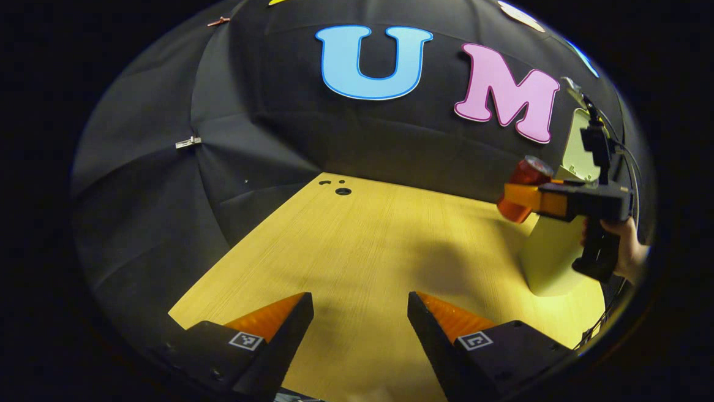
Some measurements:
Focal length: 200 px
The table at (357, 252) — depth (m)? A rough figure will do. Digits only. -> 0.41
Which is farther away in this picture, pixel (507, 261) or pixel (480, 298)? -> pixel (507, 261)
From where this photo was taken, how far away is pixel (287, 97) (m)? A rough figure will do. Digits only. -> 0.54
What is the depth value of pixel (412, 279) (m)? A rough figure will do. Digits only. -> 0.35
